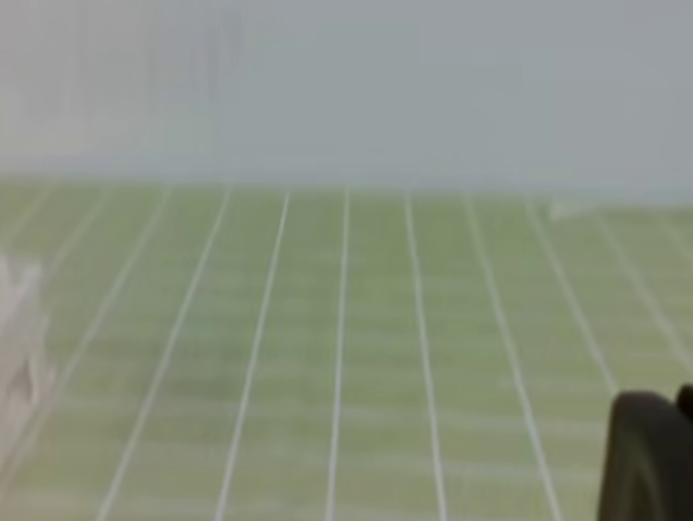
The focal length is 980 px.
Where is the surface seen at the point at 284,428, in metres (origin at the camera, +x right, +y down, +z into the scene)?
(-0.029, 0.078, 0.455)

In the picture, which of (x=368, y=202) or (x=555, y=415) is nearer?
(x=555, y=415)

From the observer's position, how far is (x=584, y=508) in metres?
0.414

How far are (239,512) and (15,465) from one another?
0.102 m

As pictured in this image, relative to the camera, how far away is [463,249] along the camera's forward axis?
26.45 inches

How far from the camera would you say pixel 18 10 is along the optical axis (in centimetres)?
74.1

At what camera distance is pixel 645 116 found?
76.0 centimetres

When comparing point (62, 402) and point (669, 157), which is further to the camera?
point (669, 157)

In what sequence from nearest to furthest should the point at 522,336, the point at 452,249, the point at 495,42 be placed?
the point at 522,336, the point at 452,249, the point at 495,42

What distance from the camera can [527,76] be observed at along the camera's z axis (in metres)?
0.751

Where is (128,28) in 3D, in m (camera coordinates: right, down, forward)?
(-0.167, -0.178, 0.744)

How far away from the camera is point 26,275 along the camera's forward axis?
0.450m

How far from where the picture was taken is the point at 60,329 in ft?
1.752

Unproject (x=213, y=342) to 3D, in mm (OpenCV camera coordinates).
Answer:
(-72, 45, 530)

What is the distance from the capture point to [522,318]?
1.899ft

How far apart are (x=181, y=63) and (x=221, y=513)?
0.446 meters

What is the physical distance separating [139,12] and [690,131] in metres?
0.428

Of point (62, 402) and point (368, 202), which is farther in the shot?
point (368, 202)

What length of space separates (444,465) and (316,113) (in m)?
0.394

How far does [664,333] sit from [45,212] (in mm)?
423

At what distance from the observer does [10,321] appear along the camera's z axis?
0.418 meters

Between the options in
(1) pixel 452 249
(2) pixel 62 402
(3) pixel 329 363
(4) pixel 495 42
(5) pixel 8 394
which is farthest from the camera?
(4) pixel 495 42

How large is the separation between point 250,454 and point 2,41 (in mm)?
463
